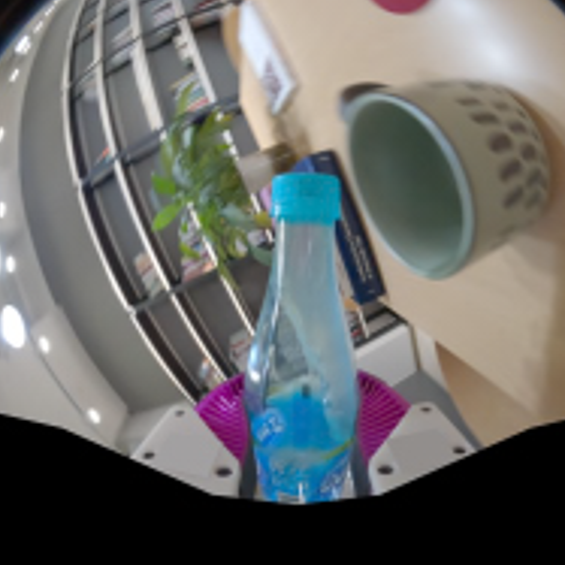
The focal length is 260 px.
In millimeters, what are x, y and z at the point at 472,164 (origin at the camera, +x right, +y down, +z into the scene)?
(68, -41, 69)

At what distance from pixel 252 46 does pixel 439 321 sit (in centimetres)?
61.4

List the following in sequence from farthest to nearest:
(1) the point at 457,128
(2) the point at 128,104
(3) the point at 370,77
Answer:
(2) the point at 128,104 > (3) the point at 370,77 > (1) the point at 457,128

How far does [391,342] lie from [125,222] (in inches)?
97.94

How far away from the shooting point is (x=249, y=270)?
7.021ft

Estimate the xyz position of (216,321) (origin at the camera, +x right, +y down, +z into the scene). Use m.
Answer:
(-0.572, 0.340, 2.207)

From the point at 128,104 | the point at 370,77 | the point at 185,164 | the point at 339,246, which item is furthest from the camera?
the point at 128,104

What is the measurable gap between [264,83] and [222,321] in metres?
1.987

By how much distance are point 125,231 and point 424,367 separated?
9.746 feet

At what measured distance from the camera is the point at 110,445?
184.4 cm

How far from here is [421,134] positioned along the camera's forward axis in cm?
13.8

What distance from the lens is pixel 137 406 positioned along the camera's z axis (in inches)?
94.12

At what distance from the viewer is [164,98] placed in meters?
1.598

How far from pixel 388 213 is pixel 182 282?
6.078 ft

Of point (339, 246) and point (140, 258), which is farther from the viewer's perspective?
point (140, 258)

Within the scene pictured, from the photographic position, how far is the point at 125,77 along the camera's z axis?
1441 mm

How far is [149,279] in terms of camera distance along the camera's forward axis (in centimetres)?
186.7

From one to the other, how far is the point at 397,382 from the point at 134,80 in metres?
3.754

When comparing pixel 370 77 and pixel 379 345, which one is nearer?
pixel 370 77

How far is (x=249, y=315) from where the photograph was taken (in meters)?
2.090

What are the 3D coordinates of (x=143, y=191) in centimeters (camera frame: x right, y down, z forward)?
(-113.7, -70.9, 183.1)

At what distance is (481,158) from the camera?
0.069 metres

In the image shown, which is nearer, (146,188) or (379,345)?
(146,188)
